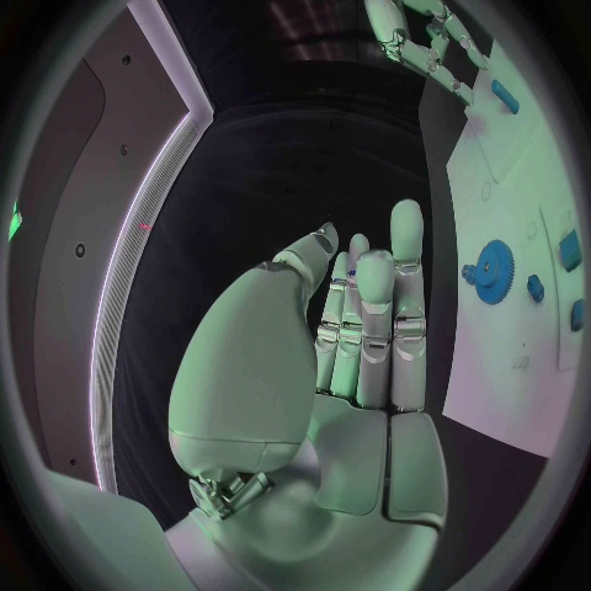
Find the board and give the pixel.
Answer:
[493,357]

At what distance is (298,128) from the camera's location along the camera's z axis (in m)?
0.799

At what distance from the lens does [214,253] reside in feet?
2.440

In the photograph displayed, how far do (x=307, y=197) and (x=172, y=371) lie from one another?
931 millimetres

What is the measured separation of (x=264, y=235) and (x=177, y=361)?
643 mm

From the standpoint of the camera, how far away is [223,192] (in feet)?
2.708

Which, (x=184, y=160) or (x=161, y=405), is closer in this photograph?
(x=161, y=405)

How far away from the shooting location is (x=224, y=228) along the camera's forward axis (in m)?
0.762

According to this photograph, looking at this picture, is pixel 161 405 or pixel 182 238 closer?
pixel 161 405

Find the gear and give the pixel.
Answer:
(495, 267)

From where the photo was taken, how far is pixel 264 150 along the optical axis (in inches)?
32.34

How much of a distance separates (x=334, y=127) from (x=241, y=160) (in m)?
0.560

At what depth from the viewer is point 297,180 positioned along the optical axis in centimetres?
72.0

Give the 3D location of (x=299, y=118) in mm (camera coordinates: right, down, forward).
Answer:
(13, -879, 818)

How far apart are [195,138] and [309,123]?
1087 millimetres

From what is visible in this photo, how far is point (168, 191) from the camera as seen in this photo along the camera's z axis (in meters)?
1.036

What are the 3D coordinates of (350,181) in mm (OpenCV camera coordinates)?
(233, -407, 659)

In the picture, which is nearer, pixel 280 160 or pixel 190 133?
pixel 280 160

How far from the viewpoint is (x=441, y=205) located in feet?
0.872
